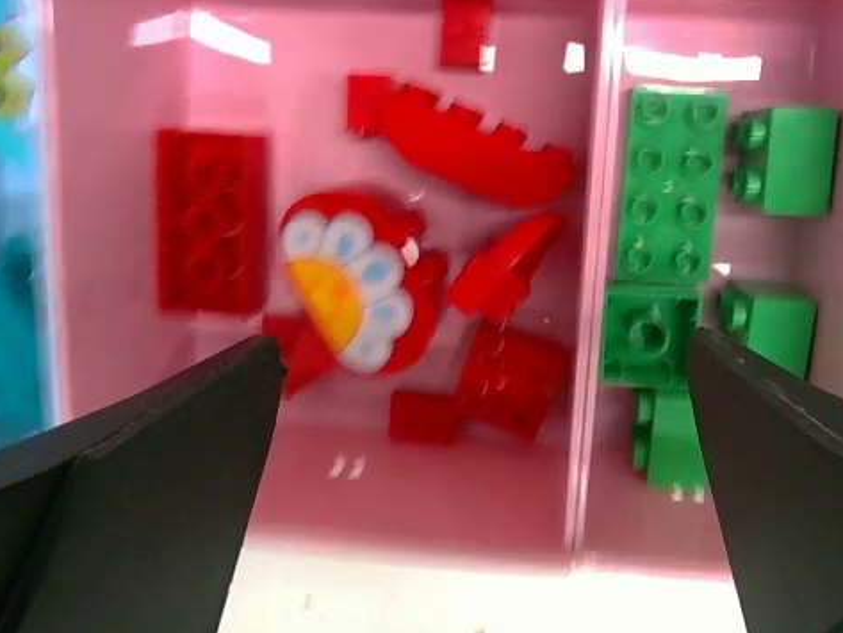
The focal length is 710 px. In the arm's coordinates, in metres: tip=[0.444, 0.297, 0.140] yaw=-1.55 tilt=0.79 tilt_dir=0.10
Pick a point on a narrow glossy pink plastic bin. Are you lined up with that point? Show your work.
Narrow glossy pink plastic bin: at (779, 20)
Going straight down, the gripper lands at: (511, 299)
Offset right in the picture ≈ 0.087 m
Offset up in the picture ≈ 0.087 m
Picture right, in the arm's axes = (cos(yaw), sin(yaw)) = (cos(-1.55), sin(-1.55)) = (0.021, -1.000)
Picture up, in the arm's axes = (-sin(yaw), cos(yaw)) = (1.000, 0.021)
Move = offset right · picture right + offset up · picture up = 0.087 · (0.021, -1.000) + 0.087 · (1.000, 0.021) = (0.089, -0.085) m
Goal = tip + move = (0.444, 0.297) + (0.089, -0.085) = (0.533, 0.212) m
Length of the move = √(0.089² + (-0.085)²) = 0.123 m
Lined up (within 0.02 m)? 0.123 ≥ 0.02, so no
